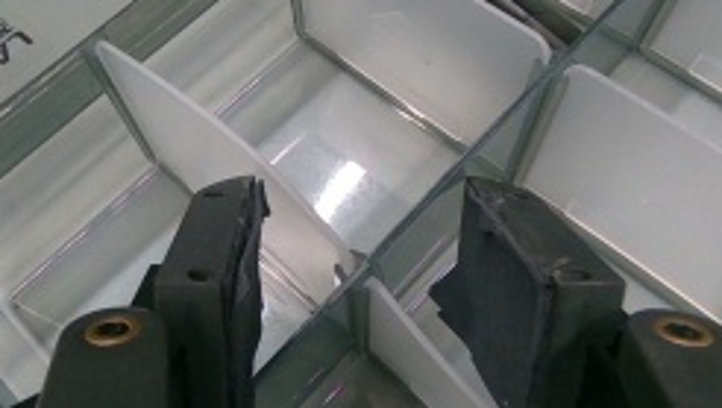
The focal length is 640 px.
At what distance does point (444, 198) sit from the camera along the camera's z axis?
97 mm

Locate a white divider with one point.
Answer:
(195, 145)

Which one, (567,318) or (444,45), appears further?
(444,45)

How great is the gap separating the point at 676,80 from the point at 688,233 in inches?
2.19

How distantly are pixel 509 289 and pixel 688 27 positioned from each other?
0.10 m

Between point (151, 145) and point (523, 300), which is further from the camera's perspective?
point (151, 145)

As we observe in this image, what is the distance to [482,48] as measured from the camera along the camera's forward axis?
116mm

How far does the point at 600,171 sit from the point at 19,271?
12.1cm

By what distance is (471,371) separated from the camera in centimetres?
12.4

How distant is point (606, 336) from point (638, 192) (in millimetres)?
55

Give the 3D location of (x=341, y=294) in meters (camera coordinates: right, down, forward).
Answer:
(-0.003, 0.012, 0.084)

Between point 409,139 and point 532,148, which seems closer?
point 532,148

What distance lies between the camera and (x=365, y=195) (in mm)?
141

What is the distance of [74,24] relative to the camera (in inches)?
6.58

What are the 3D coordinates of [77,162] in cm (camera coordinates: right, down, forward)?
(-6.7, -1.0, 14.7)

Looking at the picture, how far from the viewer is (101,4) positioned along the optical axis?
170 mm

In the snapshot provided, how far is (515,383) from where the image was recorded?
74 mm

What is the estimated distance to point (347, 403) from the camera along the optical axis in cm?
12.1
